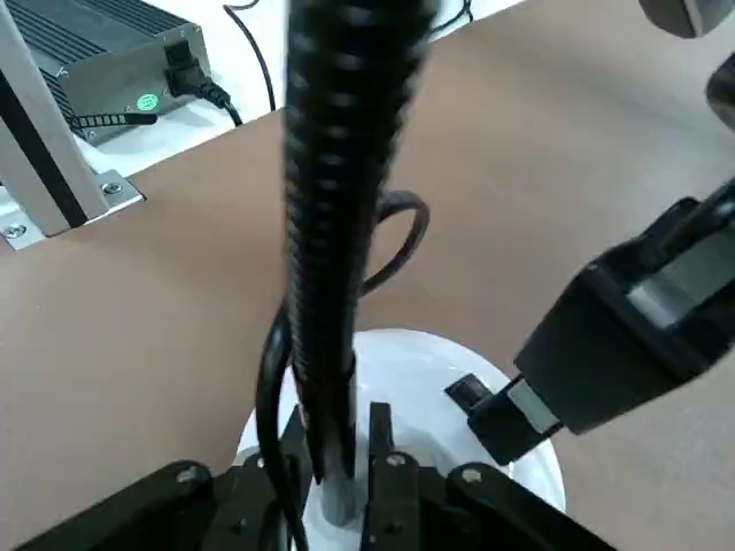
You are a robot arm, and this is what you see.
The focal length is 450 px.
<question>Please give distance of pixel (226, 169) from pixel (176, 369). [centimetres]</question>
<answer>16.3 cm</answer>
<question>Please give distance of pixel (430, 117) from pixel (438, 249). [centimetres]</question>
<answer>16.0 cm</answer>
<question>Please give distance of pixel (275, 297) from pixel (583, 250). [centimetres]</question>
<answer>20.3 cm</answer>
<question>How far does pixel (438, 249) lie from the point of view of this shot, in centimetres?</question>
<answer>28.8 cm</answer>
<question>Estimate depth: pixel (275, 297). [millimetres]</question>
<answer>254 mm</answer>
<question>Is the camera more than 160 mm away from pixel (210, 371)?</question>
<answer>yes</answer>
